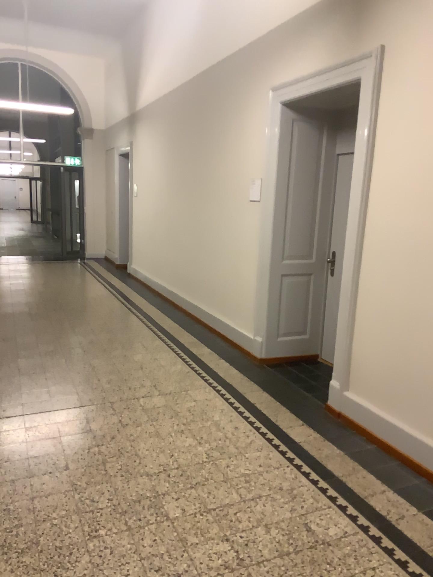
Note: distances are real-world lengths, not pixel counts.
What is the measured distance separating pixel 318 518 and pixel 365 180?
6.77 feet

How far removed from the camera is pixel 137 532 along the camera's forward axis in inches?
86.7

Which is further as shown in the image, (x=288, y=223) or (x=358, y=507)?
(x=288, y=223)

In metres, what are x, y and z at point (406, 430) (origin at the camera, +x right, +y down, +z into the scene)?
(1.15, 0.90, 2.89)

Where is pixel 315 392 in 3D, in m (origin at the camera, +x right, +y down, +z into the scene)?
(0.81, 0.89, 3.88)

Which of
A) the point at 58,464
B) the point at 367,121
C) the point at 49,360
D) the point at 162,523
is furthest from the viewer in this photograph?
the point at 49,360

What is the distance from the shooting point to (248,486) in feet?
8.43

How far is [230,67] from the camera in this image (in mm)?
4941

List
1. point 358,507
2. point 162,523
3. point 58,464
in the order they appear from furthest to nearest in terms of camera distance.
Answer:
point 58,464
point 358,507
point 162,523

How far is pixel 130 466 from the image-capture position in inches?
107

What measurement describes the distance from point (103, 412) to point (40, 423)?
0.42 m

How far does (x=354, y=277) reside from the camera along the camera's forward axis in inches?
130

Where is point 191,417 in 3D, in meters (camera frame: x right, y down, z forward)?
(-0.17, 0.95, 3.36)

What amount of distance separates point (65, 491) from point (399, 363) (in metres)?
2.06

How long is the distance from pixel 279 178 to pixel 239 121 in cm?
92

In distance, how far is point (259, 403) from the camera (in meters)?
3.61

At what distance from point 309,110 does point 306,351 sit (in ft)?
7.40

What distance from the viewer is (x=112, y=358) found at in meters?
4.45

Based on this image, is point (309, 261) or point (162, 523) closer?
point (162, 523)

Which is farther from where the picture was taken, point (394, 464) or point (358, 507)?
point (394, 464)

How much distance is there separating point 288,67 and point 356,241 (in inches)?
68.1

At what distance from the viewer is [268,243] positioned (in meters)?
4.36

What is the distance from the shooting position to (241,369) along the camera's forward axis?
430 centimetres
